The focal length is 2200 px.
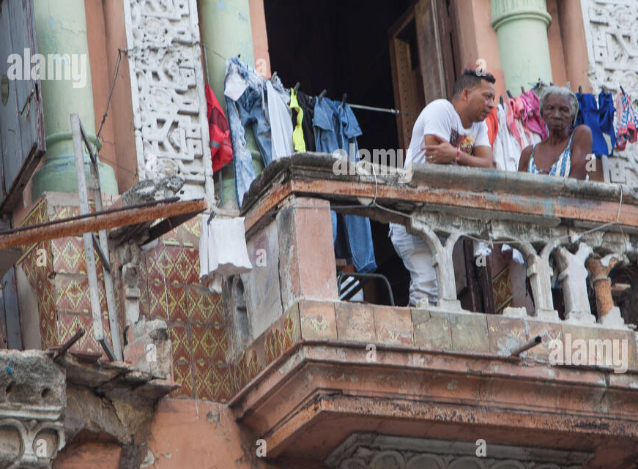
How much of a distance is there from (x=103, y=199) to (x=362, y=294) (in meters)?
2.65

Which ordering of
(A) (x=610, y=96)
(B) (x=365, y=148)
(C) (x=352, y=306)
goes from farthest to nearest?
(B) (x=365, y=148) → (A) (x=610, y=96) → (C) (x=352, y=306)

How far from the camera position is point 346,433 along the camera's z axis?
12.5 metres

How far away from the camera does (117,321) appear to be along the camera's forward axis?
12816mm

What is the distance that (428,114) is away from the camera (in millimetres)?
13446

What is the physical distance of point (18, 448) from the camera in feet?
39.4

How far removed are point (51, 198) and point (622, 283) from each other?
3.57 meters

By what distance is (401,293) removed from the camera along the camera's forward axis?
57.1ft

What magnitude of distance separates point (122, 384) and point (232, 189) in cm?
203

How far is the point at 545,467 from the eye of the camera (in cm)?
1320

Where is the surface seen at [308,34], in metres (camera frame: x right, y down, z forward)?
(-0.09, -1.74, 19.14)

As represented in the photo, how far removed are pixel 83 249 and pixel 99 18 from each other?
73.7 inches

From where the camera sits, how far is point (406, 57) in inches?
640

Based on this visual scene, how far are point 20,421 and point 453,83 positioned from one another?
497 cm

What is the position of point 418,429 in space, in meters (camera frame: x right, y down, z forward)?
(0.57, 1.11, 12.56)

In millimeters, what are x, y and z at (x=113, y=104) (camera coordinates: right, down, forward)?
(-1322, -833, 14172)

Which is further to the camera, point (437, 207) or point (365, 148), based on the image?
point (365, 148)

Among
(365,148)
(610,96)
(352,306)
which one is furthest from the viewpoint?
(365,148)

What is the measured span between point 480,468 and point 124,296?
2.35 meters

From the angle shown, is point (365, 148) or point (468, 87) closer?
point (468, 87)

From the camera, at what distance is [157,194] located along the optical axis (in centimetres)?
1296

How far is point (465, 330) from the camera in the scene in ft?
41.0

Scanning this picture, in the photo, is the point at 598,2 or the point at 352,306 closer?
the point at 352,306
